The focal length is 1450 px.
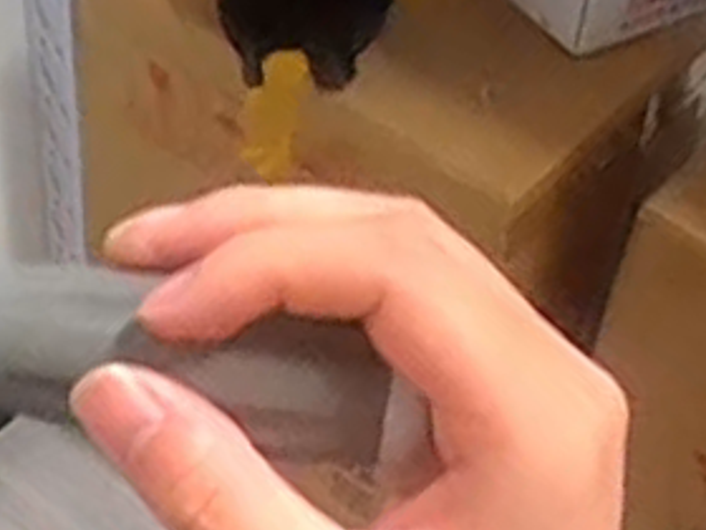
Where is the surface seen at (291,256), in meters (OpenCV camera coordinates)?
(-0.010, -0.001, 0.235)

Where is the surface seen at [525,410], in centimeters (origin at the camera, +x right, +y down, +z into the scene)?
(2.9, 2.4, 23.9)

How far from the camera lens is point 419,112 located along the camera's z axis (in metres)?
0.996

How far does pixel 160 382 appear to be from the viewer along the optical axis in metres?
0.243

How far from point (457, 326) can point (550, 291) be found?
80.2 cm

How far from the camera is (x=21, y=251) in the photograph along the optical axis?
4.579ft

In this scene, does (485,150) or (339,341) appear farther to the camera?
(485,150)

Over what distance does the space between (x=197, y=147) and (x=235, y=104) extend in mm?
62

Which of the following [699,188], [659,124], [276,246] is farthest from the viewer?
[659,124]

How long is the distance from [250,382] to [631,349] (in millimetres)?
818

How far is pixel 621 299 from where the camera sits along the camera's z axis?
102.1cm

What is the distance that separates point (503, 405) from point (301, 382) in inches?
1.39

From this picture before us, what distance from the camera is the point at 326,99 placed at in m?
1.024

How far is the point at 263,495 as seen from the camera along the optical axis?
240mm

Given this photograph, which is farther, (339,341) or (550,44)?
(550,44)

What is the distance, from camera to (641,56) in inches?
43.41

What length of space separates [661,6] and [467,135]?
0.609ft

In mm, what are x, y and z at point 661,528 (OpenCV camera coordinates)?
(236, 201, 1092)

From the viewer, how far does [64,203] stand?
1360mm

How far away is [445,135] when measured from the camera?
99.5cm

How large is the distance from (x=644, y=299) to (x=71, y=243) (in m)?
0.593

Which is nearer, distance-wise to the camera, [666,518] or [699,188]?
[699,188]

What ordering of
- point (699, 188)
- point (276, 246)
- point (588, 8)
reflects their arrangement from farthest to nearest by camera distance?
point (588, 8), point (699, 188), point (276, 246)
